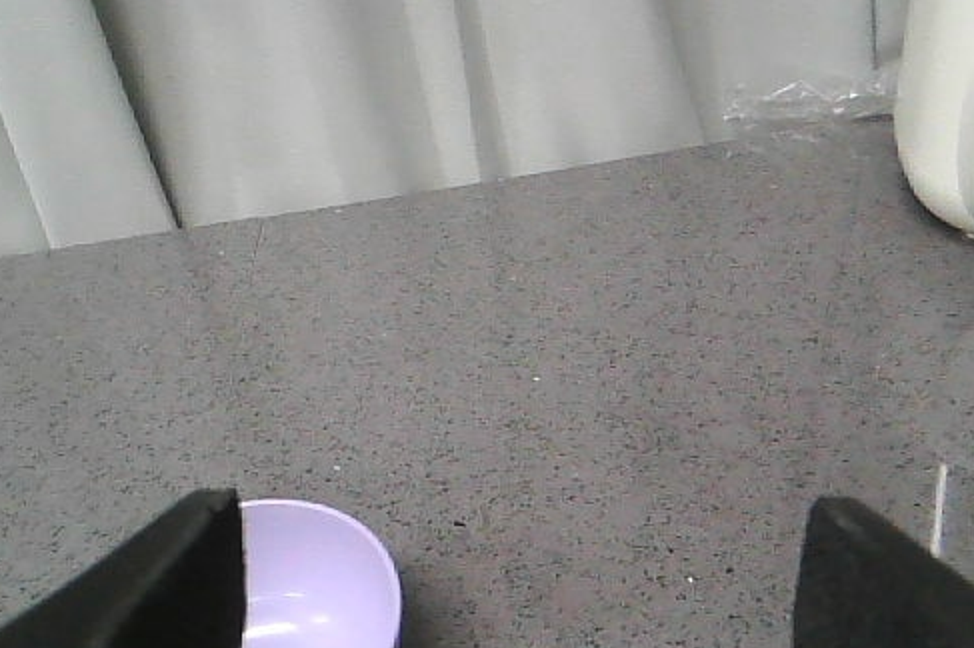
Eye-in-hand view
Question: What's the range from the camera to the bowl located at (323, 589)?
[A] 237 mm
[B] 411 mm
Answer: B

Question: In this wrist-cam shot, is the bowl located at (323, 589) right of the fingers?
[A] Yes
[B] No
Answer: B

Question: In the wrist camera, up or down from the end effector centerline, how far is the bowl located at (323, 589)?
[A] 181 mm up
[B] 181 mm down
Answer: B

